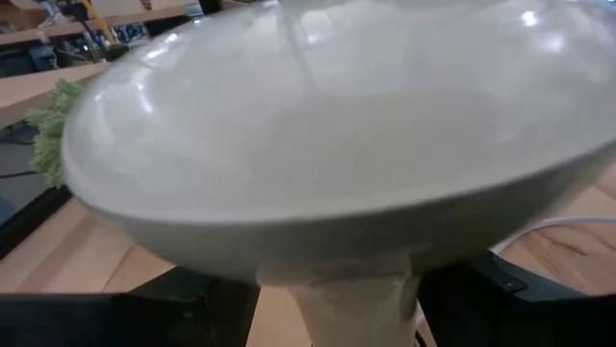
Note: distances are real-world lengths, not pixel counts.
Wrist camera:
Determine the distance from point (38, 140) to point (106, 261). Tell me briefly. Somewhere around 0.140 m.
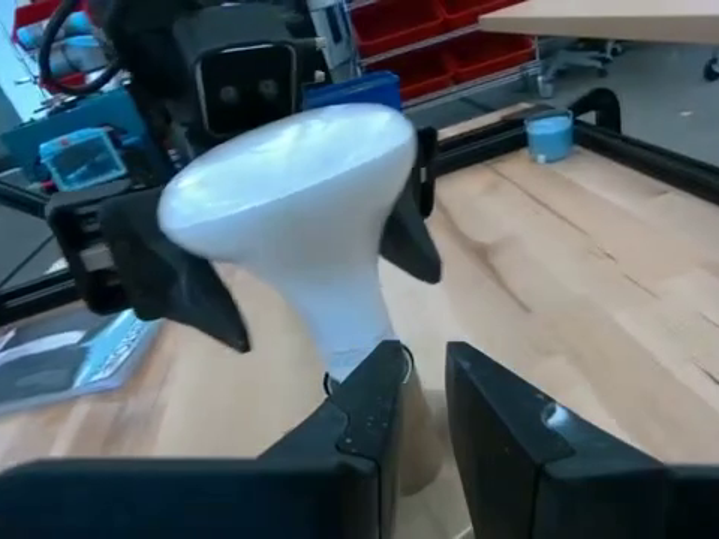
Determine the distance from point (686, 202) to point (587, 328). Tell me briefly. Somewhere around 0.171 m.
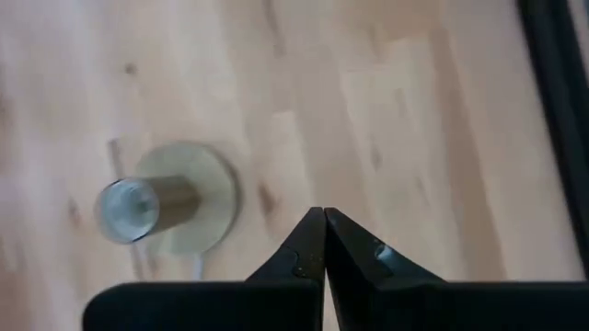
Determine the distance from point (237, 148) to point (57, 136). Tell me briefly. Somewhere around 0.184 m.
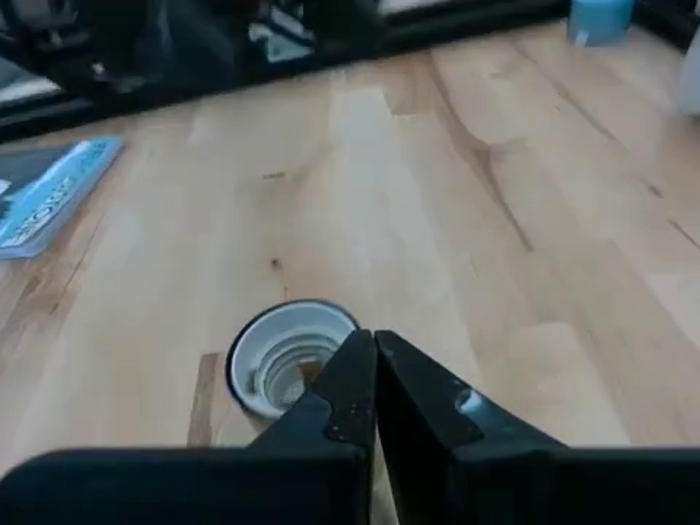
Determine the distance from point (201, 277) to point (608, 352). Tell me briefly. Somewhere around 0.204 m.
